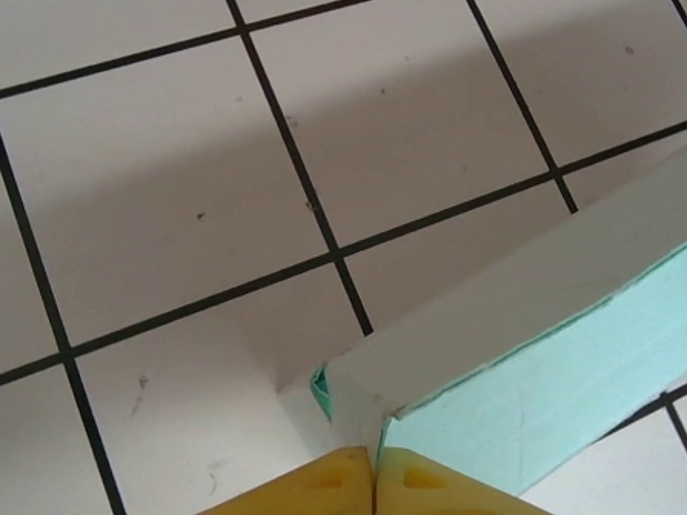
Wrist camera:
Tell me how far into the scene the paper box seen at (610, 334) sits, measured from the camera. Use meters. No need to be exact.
0.12 meters or so.
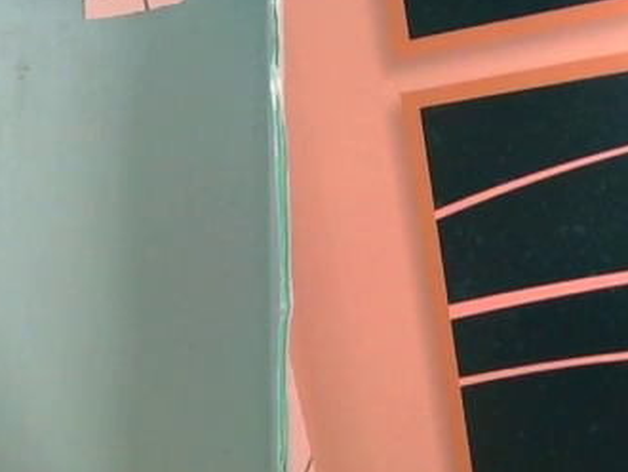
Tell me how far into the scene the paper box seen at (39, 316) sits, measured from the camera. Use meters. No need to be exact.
0.13 meters or so.
